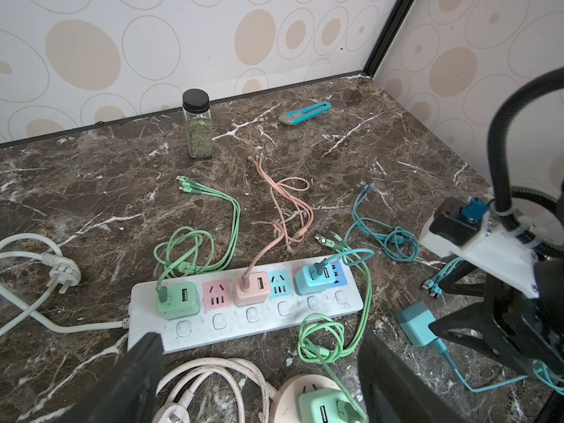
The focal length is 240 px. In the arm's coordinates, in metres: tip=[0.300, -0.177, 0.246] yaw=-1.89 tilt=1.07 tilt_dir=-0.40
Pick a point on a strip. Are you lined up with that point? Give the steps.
Strip: pixel (235, 333)
Going straight down, the gripper lands at: (229, 371)
Error right in the picture ≈ 0.004 m
Error up in the picture ≈ 0.036 m
Picture right, in the arm's axes = (cos(yaw), sin(yaw)) = (cos(-1.89), sin(-1.89)) = (-0.314, -0.949)
Picture up, in the arm's axes = (-sin(yaw), cos(yaw)) = (0.949, -0.314)
Move = error right × picture right + error up × picture up = 0.004 × (-0.314, -0.949) + 0.036 × (0.949, -0.314) = (0.033, -0.015) m
Goal = tip + move = (0.300, -0.177) + (0.033, -0.015) = (0.333, -0.192) m
Length of the move = √(0.033² + (-0.015)²) = 0.036 m
Lined up (within 0.02 m)? 0.036 ≥ 0.02, so no
